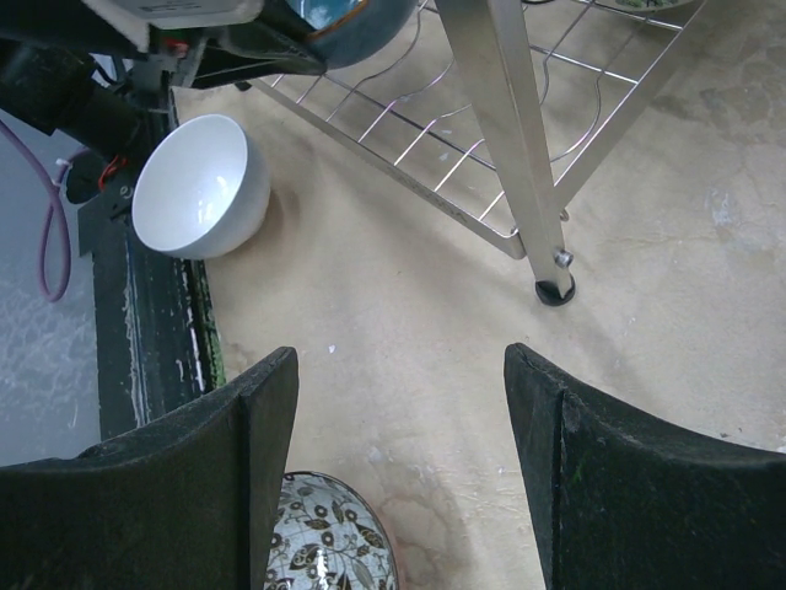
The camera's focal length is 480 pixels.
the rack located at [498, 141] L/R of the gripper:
right
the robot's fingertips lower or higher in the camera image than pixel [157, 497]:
higher
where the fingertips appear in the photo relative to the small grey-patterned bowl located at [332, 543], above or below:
above
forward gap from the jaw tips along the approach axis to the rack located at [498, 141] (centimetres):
6
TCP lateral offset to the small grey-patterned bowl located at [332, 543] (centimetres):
left by 4
